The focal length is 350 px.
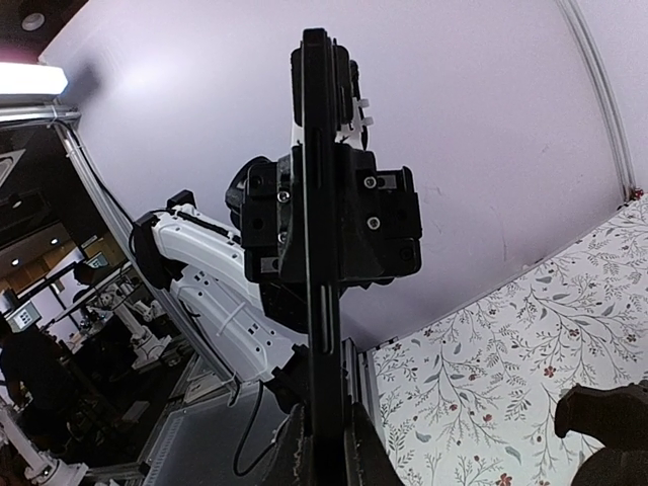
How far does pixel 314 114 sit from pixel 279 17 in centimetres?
56.4

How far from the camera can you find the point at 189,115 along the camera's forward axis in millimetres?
574

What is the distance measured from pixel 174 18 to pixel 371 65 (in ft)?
1.248

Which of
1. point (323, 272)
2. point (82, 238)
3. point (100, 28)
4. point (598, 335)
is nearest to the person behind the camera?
point (323, 272)

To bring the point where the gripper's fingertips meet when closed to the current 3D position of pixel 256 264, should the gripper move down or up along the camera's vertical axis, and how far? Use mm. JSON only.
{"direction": "up", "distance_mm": 38}

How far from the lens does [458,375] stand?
0.466 m

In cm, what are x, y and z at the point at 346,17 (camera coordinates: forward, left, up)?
(51.4, -3.8, 38.9)

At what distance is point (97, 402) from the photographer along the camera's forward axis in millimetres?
2401

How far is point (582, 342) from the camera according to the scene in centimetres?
36.9

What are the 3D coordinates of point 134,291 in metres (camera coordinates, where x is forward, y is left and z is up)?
(0.856, 0.534, -0.140)

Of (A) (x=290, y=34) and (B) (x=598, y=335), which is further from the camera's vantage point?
(A) (x=290, y=34)

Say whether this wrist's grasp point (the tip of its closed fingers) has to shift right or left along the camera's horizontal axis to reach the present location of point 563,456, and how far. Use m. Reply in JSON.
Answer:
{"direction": "right", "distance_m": 0.256}

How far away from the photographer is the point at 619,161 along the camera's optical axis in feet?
1.822

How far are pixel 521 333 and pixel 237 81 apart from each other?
633mm

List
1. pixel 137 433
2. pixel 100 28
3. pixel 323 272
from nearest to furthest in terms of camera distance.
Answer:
pixel 323 272 → pixel 100 28 → pixel 137 433

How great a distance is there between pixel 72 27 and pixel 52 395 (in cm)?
266.2

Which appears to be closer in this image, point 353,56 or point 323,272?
point 323,272

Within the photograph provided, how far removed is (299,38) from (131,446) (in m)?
2.991

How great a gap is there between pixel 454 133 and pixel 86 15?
0.795 meters

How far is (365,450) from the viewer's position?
0.220 ft

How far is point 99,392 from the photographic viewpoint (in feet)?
8.170

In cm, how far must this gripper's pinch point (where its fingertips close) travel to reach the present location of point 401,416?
42.9

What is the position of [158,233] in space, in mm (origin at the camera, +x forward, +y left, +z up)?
(386, 203, 9)

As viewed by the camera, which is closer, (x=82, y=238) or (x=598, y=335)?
(x=598, y=335)

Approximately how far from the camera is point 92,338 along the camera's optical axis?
2903mm

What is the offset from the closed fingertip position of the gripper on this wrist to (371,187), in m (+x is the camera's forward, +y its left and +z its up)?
(0.078, -0.022, 0.079)

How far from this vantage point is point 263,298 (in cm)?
31.9
